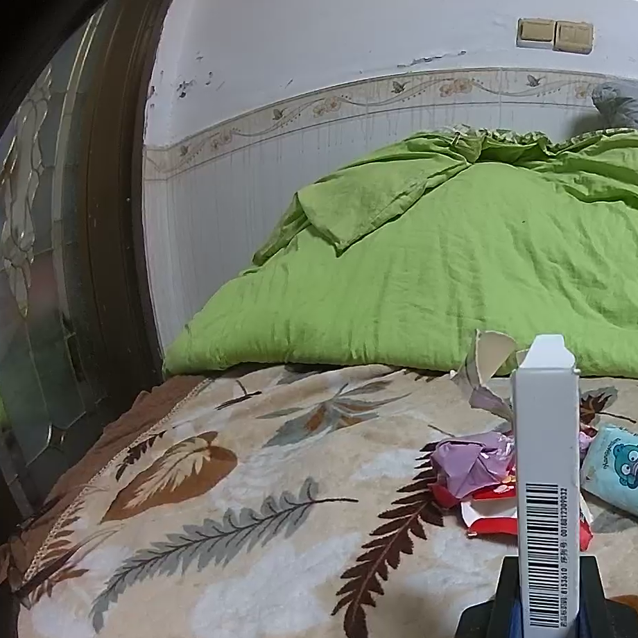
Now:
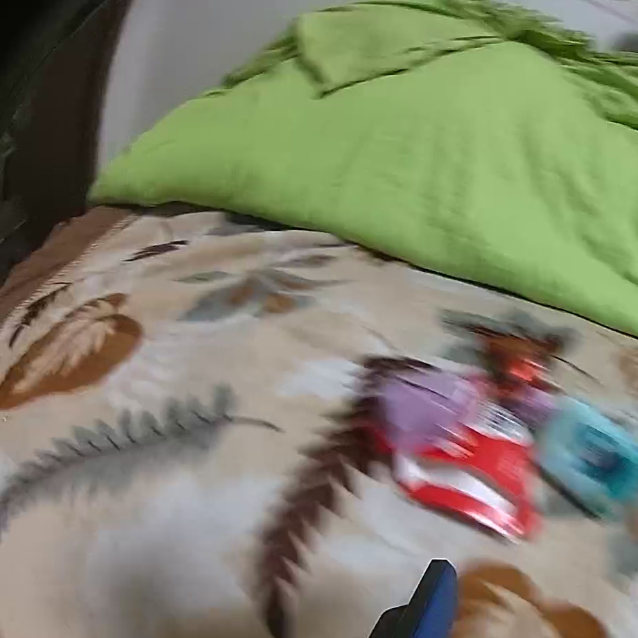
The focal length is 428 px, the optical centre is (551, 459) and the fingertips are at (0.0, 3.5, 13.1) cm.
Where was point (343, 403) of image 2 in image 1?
[415, 479]
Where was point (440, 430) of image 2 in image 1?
[491, 474]
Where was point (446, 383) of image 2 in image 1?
[492, 440]
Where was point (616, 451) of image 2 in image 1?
out of view
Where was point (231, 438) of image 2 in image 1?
[320, 514]
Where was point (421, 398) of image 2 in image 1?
[469, 451]
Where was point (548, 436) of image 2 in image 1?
[590, 464]
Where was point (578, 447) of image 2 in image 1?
[613, 464]
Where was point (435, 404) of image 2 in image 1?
[483, 455]
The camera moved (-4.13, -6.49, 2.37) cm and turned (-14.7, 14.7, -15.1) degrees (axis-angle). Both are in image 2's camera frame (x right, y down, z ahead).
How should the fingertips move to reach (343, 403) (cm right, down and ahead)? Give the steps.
In image 1: (415, 479)
Lens distortion: large, but it mostly cancels out here
Corrected for the turn = (415, 479) rotated by (14.7, -14.7, 15.1) degrees = (289, 305)
Shift in y = 305 − 403 = -98 px
Pixels from centre = 305 − 459 = -154 px
Depth = (focal length × move down − pixels from centre × move ahead) / shift = (428 × (-6.49) − (-154) × 2.37) / (-98) = (-2777.72 − (-364.98)) / (-98) = -2412.74 / (-98) = 24.6 cm
Right of the camera ≈ -13.1 cm
Down from the camera ≈ -3.6 cm
From the fingertips = (right, down, depth) − fingertips = (-13.1, -3.6, 24.6) − (0.0, 3.5, 13.1) = (-13.1, -7.1, 11.5) cm
Between the fingers? no
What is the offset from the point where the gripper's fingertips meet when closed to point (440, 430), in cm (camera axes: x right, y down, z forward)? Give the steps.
In image 1: (491, 474)
Lens distortion: small
Corrected for the turn = (491, 474) rotated by (14.7, -14.7, 15.1) degrees = (382, 326)
Shift in y = 326 − 430 = -104 px
Pixels from centre = 326 − 459 = -133 px
Depth = (focal length × move down − pixels from centre × move ahead) / shift = (428 × (-6.49) − (-133) × 2.37) / (-104) = (-2777.72 − (-315.21)) / (-104) = -2462.51 / (-104) = 23.7 cm
Right of the camera ≈ -6.3 cm
Down from the camera ≈ -1.7 cm
From the fingertips = (right, down, depth) − fingertips = (-6.3, -1.7, 23.7) − (0.0, 3.5, 13.1) = (-6.3, -5.2, 10.6) cm
Between the fingers? no
